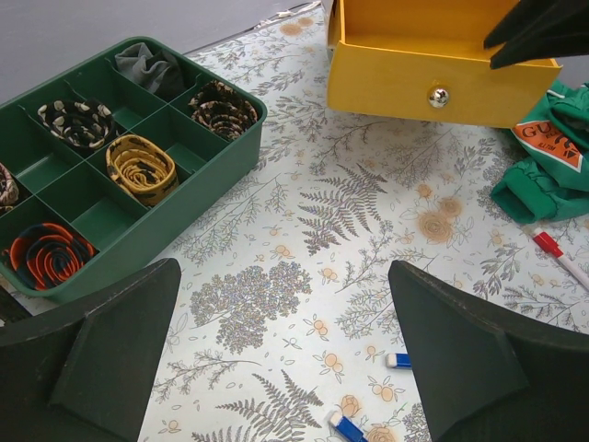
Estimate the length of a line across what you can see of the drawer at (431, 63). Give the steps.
Physical size ≈ 22.0 cm
Opposite edges: (331, 63), (556, 63)
Size in the image = 556 − 331 = 225 px
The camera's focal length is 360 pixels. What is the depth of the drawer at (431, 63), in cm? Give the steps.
Depth = focal length × physical size ÷ size in the image = 360 × 22.0 ÷ 225 = 35.2 cm
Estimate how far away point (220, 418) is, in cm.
32.4
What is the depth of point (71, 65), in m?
0.526
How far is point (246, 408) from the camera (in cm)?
33.0
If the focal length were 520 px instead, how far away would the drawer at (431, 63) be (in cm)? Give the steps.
Depth = focal length × physical size ÷ size in the image = 520 × 22.0 ÷ 225 = 50.8 cm
